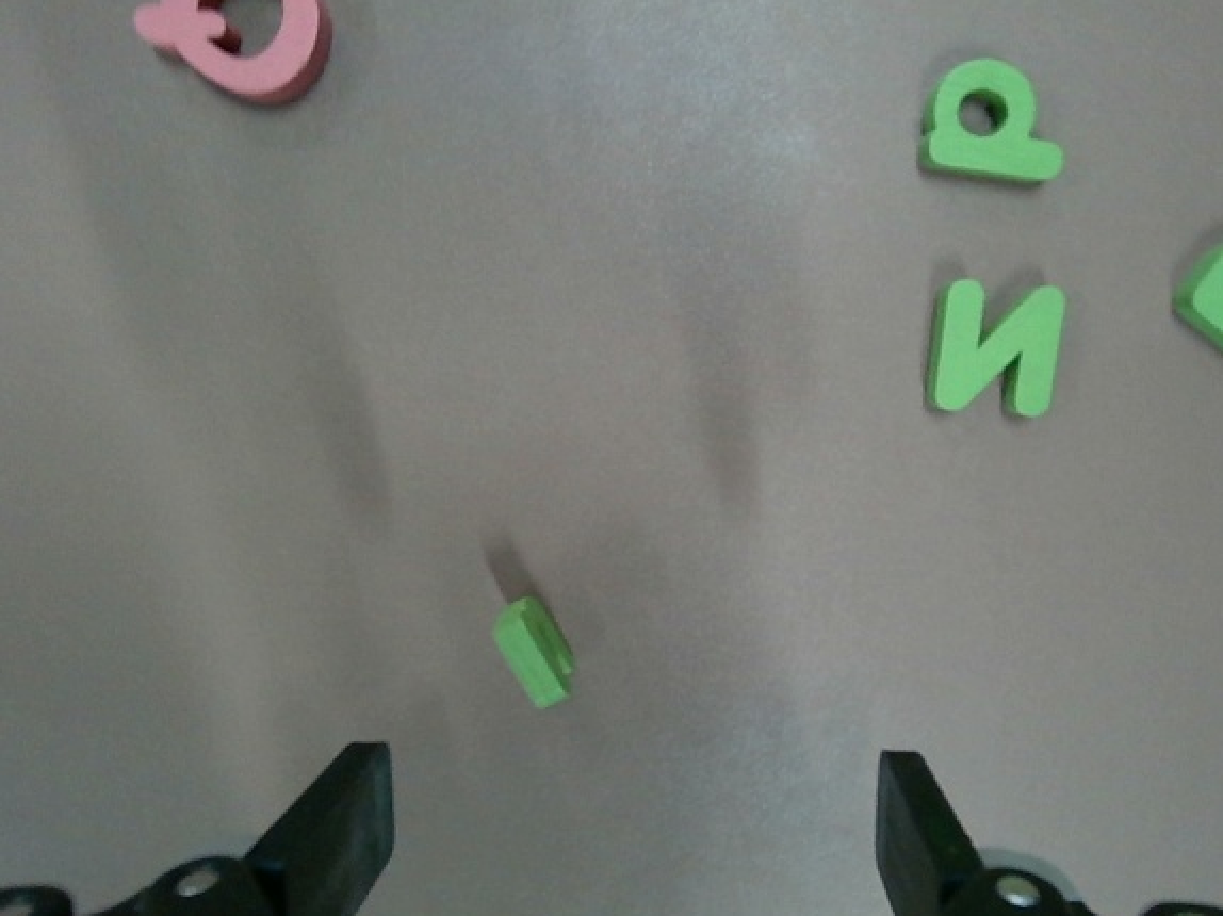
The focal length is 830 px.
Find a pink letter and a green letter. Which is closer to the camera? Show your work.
Pink letter: pixel (186, 26), depth ~ 17.6 cm
Green letter: pixel (1019, 350), depth ~ 20.3 cm
Comparison: 17.6 < 20.3
Closer to the camera: pink letter
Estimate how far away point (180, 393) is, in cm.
19.7
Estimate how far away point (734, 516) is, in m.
0.213
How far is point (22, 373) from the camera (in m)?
0.193
